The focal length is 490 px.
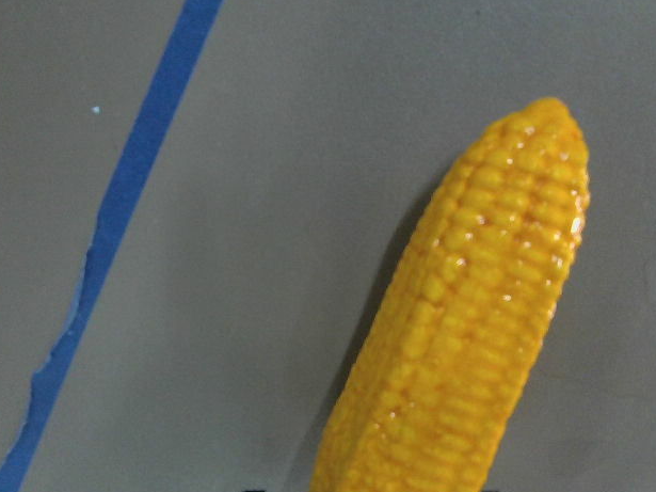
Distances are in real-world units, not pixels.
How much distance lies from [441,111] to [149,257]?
0.101 m

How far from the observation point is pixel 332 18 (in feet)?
0.472

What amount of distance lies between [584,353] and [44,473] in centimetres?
18.5

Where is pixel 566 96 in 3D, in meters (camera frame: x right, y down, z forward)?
(0.071, -0.045, 0.146)

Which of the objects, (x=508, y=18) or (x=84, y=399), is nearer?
(x=508, y=18)

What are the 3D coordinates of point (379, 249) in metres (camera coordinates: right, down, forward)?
(0.016, 0.001, 0.154)

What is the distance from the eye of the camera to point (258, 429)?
164 millimetres

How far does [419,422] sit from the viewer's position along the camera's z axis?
0.117 metres

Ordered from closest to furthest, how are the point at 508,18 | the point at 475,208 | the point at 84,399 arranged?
the point at 475,208 → the point at 508,18 → the point at 84,399

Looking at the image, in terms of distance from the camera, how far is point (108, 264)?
6.17 inches

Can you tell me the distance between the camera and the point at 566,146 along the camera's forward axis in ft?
0.378

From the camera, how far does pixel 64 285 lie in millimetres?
158

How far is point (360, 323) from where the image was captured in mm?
158

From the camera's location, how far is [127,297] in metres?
0.158

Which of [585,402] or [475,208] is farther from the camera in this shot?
[585,402]

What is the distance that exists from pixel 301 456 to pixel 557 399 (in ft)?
0.284

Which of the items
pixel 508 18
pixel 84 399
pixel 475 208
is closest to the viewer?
pixel 475 208

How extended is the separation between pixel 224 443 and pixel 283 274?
0.061m

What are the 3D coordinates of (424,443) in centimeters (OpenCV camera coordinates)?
(2.3, 4.7, 11.7)

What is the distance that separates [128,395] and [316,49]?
0.413ft

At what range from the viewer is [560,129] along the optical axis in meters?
0.116

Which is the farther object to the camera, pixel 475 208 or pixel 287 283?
pixel 287 283
